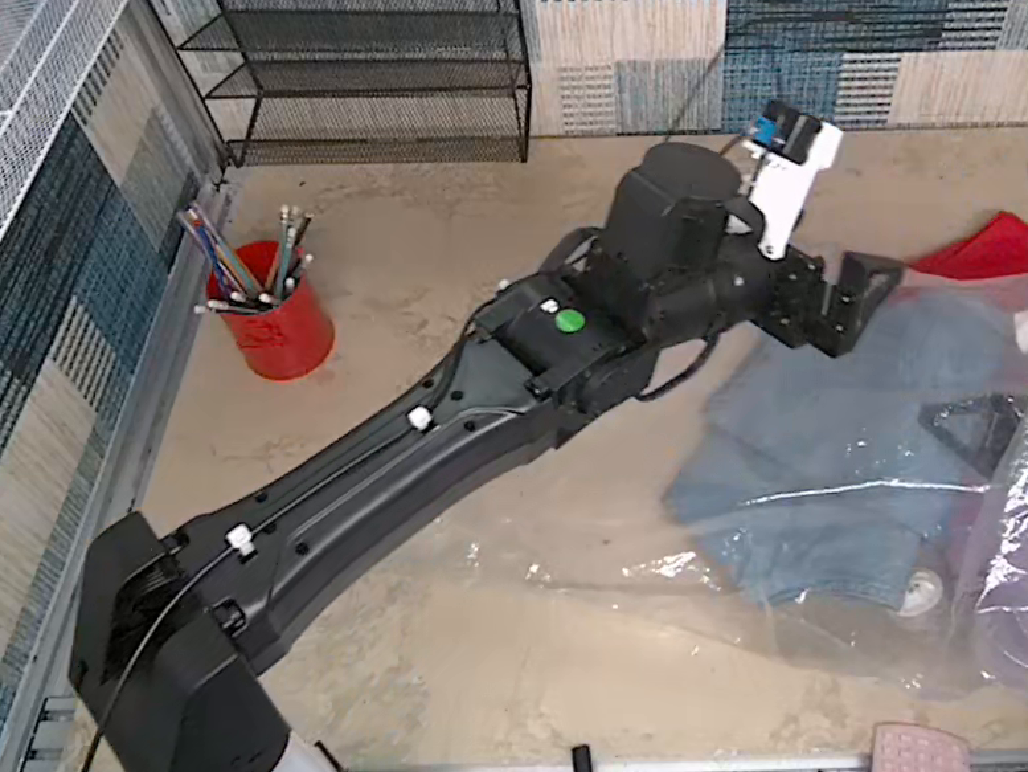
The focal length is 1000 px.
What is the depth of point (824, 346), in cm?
64.3
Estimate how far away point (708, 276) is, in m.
0.56
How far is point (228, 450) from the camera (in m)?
0.98
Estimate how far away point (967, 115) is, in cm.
125.8
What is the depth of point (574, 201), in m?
1.18
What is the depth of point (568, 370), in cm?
51.6
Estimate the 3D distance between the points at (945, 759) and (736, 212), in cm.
52.5
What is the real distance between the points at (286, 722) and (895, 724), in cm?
53.9
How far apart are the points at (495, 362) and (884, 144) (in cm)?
82.1
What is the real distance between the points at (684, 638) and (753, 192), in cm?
44.2
